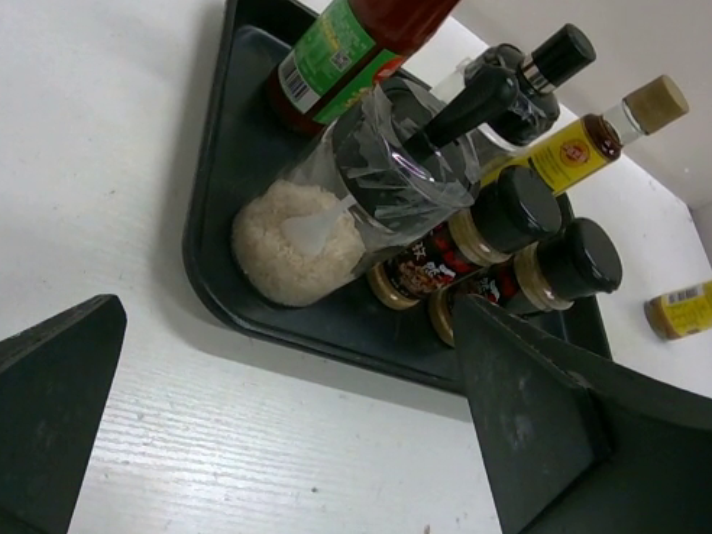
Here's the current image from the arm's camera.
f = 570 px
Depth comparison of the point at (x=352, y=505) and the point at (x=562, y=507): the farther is the point at (x=352, y=505).
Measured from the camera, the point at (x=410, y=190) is 8.2 inches away.
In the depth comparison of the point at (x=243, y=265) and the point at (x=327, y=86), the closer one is the point at (x=243, y=265).
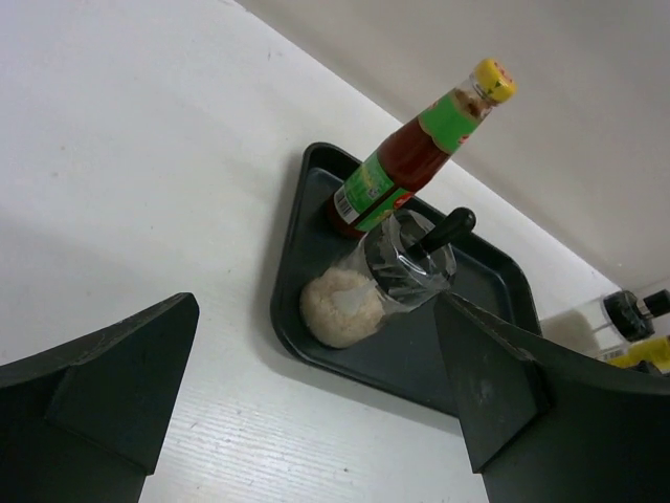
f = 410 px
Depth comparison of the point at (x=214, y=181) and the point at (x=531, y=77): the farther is the point at (x=531, y=77).
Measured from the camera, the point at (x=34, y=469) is 2.8 inches away.
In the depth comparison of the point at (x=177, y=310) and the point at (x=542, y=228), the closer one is the point at (x=177, y=310).
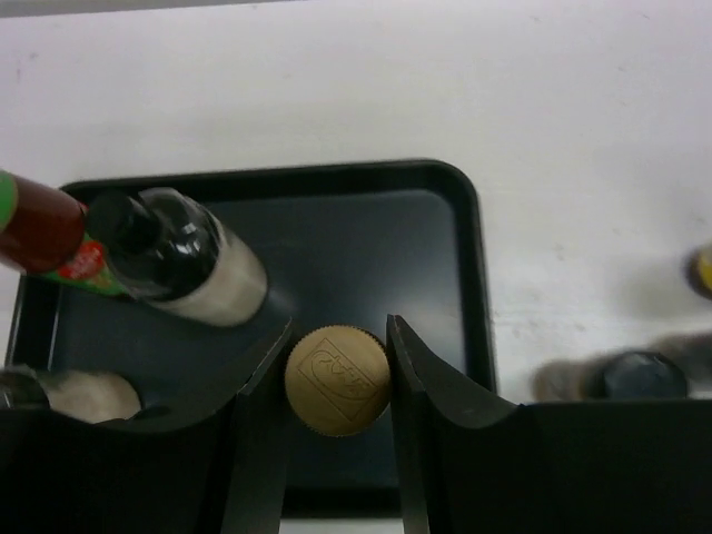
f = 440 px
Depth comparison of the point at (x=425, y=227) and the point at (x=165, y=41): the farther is the point at (x=165, y=41).
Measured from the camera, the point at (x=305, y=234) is 13.3 inches away.
